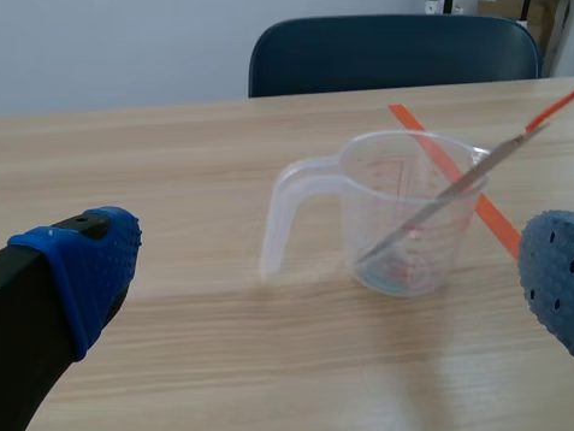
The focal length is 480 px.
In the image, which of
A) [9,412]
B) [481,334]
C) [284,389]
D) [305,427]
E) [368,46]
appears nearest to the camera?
[9,412]

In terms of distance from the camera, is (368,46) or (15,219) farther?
(368,46)

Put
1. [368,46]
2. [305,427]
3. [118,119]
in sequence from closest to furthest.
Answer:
[305,427], [118,119], [368,46]

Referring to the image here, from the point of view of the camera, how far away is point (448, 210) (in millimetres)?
263

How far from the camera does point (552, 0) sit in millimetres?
2245

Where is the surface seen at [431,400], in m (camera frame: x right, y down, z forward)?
(0.077, 0.099, 0.249)

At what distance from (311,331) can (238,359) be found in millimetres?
48

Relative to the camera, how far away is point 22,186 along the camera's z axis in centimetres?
46.4

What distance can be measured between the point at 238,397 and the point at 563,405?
0.172 m

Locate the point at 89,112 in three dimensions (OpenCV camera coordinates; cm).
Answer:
(-26.4, -13.8, 63.6)

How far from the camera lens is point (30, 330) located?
7.9 centimetres

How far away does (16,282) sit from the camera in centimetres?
7.6

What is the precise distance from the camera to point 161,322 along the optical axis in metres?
0.303

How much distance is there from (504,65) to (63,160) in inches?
24.75

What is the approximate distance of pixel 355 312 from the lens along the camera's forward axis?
30.6cm

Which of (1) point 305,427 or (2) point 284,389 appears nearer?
(1) point 305,427

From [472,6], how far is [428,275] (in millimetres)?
2274

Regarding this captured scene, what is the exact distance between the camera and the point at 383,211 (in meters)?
0.266

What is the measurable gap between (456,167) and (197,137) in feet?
1.071

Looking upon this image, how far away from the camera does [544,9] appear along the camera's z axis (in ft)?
7.392

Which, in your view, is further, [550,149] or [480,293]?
[550,149]

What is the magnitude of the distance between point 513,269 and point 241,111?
400 millimetres

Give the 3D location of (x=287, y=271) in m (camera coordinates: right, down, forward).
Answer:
(0.000, 0.041, 0.343)
